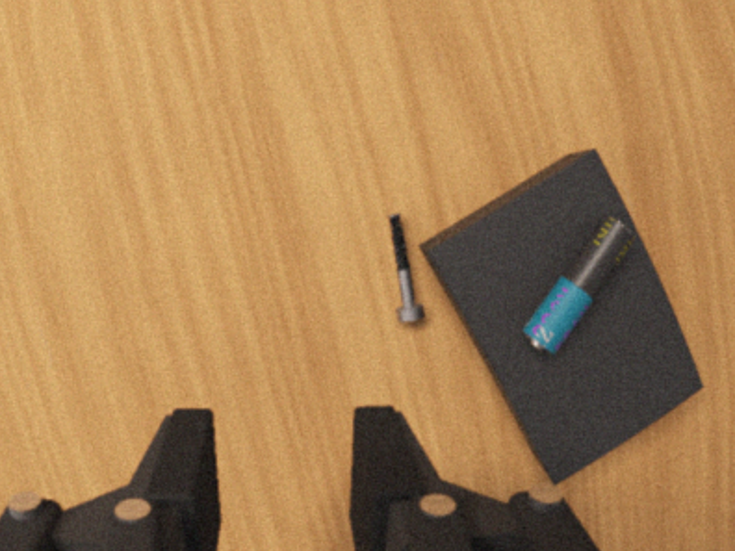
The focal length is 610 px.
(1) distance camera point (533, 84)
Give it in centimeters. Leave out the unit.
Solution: 23.7
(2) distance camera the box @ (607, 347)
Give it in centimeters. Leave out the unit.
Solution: 21.7
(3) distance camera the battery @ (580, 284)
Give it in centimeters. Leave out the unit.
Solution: 20.0
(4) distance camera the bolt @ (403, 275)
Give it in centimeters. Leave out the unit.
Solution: 23.7
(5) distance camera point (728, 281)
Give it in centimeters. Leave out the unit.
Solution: 24.9
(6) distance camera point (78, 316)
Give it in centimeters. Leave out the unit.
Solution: 24.5
